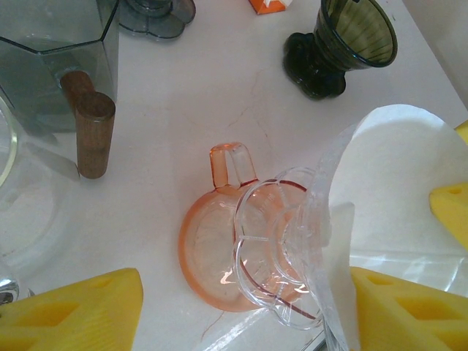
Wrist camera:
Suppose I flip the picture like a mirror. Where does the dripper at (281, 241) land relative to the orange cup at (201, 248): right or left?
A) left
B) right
A) left
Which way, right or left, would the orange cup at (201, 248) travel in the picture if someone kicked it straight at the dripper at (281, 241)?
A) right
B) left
A) right
